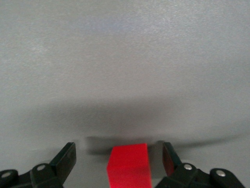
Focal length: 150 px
how far between the red cube @ 129,166 and the spot at pixel 119,82

Roughly 74 millimeters

Which sits closer to the camera, the red cube @ 129,166 or the spot at pixel 183,156, in this frame?

The red cube @ 129,166

How far from the camera would you say the spot at pixel 30,81 is?

Roughly 149 millimeters

Tell me how far into the scene the spot at pixel 176,57 sits, measured from the camera.

Roughly 136 millimeters

Is the spot at pixel 244,60 at less than 200 millimeters from the camera? Answer yes or no.

Yes

